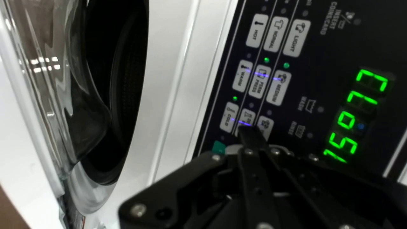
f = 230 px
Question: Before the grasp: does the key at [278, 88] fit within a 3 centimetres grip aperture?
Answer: Yes

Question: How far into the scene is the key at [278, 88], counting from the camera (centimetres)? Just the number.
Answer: 16.2

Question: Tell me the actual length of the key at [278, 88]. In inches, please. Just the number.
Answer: 0.9

